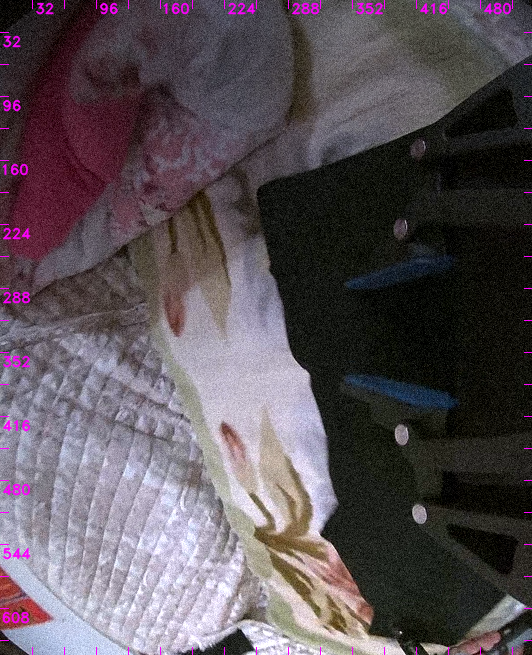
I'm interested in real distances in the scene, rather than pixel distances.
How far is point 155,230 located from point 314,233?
0.259 m
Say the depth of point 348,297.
0.139 m
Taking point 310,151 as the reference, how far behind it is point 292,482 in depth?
0.099 m
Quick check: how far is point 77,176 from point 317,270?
0.223 m
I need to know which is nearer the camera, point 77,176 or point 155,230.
point 77,176
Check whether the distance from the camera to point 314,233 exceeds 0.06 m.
yes
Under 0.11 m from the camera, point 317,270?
no
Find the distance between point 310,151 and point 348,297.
0.104 m
